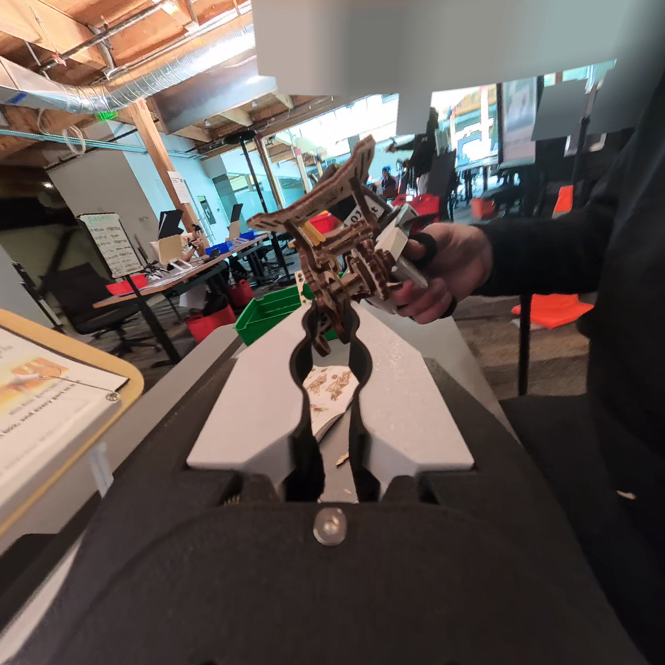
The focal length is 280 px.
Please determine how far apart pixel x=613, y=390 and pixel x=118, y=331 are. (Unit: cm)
Taking depth into account, pixel x=613, y=390 and pixel x=118, y=331 are 370cm apart.
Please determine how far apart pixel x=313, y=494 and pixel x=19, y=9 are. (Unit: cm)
Taking depth into account, pixel x=313, y=494 and pixel x=19, y=9 are 489cm apart.
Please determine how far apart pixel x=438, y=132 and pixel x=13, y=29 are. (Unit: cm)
Taking depth into account, pixel x=438, y=132 and pixel x=13, y=29 are 400cm apart.
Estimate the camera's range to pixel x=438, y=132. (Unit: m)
Relative to the camera, pixel x=438, y=132 sits at a depth of 2.55m.
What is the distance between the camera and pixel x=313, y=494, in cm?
Pixel x=313, y=494 has a depth from the camera of 33cm.
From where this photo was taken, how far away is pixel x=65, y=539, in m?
Pixel x=65, y=539 sits 0.38m from the camera.
